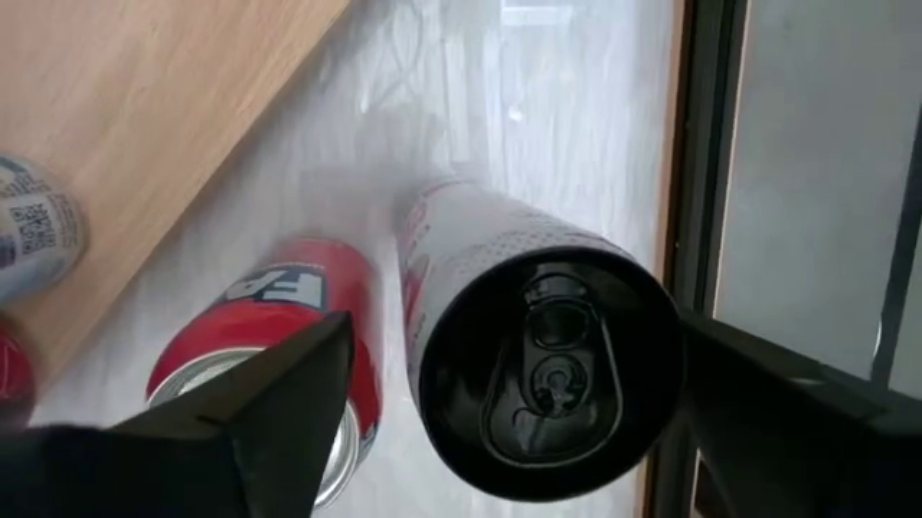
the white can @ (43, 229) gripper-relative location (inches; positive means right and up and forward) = (-5.7, 0.5, 1.9)
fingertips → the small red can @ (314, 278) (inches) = 3.2
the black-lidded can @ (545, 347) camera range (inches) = 3.7
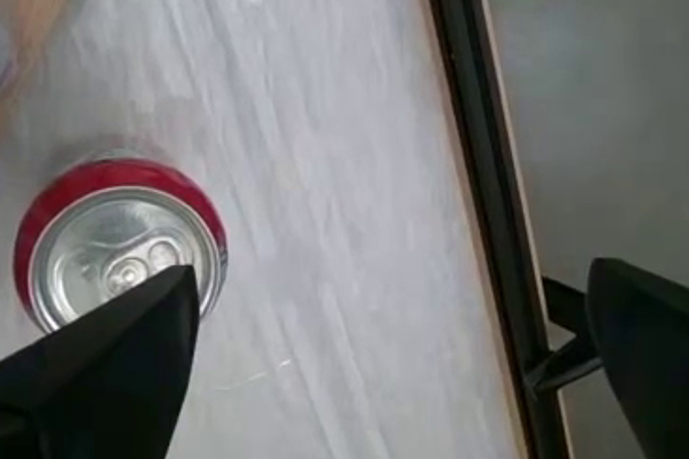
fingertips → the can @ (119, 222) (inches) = 4.0
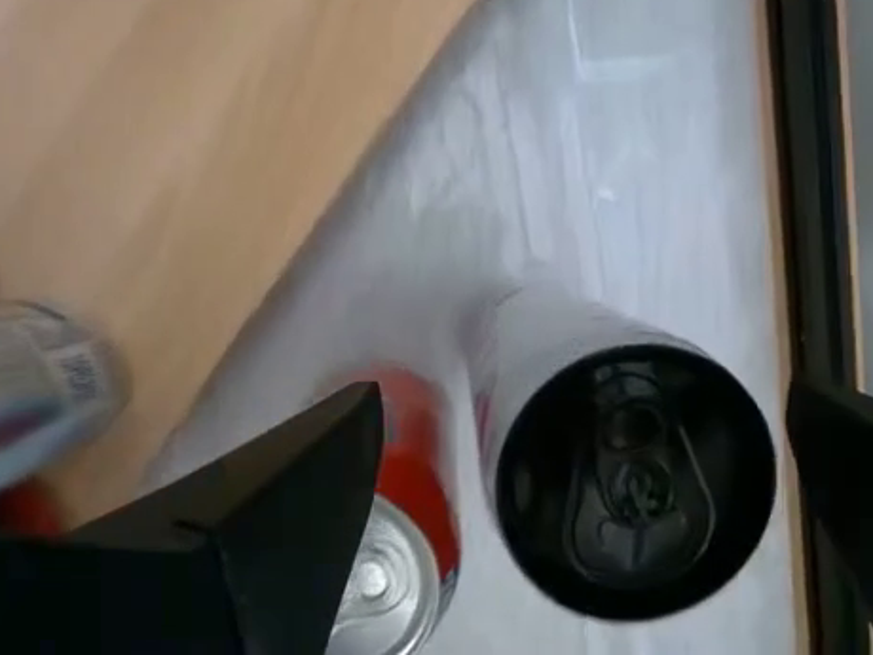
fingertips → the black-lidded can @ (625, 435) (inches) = 0.6
